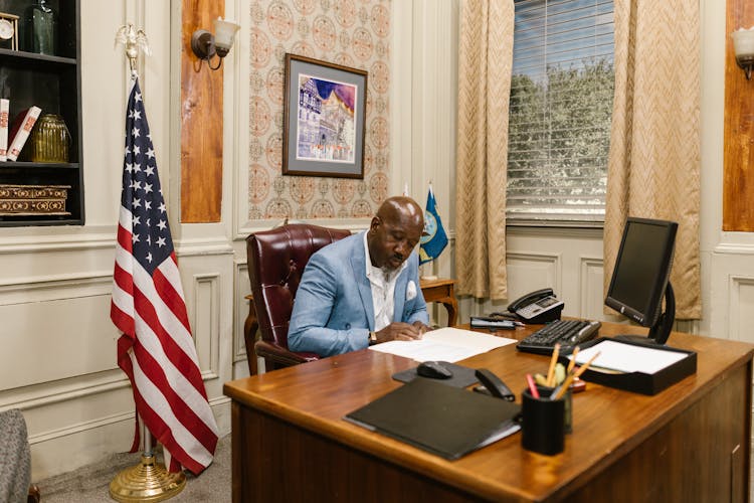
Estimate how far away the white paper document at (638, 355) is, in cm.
160.4
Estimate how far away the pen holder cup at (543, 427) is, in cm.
106.4
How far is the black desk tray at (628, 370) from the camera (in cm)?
144.5
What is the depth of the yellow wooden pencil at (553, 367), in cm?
115.7
